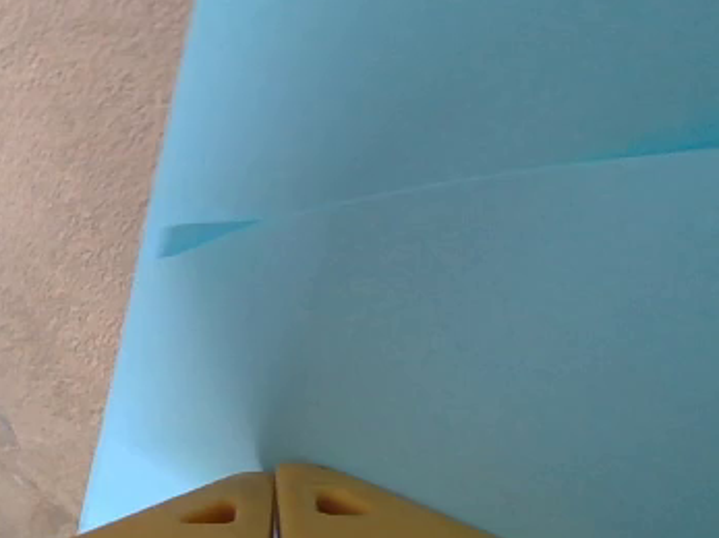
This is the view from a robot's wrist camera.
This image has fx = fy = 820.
**What's the camera depth reading for the point at (579, 114)? Tell me briefly.**
The range from the camera to the point at (579, 114) is 6.3 centimeters.

**Report the depth value at the point at (662, 344). Tell me briefly.**
Relative to the camera, the point at (662, 344) sits at a depth of 6.8 centimeters.

**In this image, is the point at (543, 147) over 3.3 centimeters away from the camera? Return a boolean.**
true

